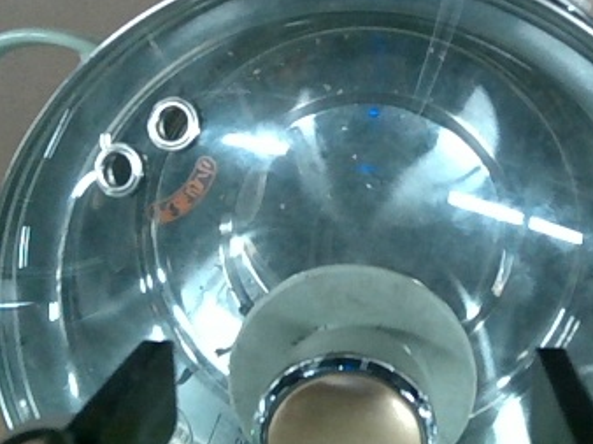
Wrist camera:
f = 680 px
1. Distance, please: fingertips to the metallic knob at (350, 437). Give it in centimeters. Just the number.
1
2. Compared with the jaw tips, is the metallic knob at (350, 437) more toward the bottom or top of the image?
bottom
